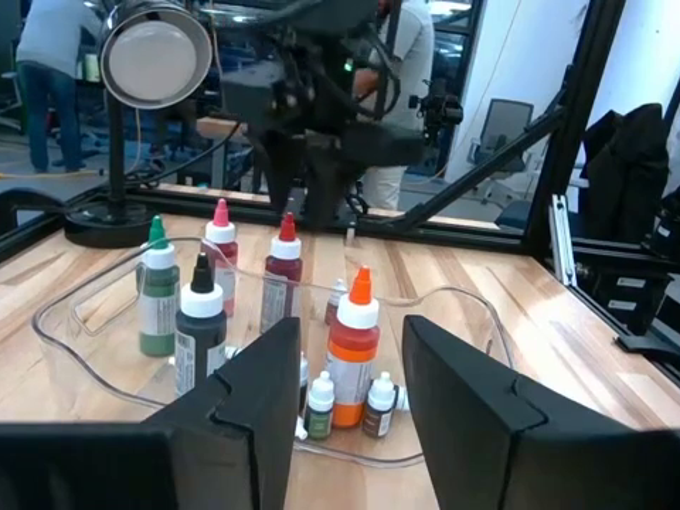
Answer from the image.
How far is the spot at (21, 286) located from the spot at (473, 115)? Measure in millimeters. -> 4545 mm
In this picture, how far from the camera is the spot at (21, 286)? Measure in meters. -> 0.462 m
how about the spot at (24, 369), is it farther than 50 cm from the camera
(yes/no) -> no
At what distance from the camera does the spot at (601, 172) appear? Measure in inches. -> 88.0 in
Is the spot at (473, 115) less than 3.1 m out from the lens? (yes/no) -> no
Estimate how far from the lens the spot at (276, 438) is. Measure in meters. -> 0.074 m
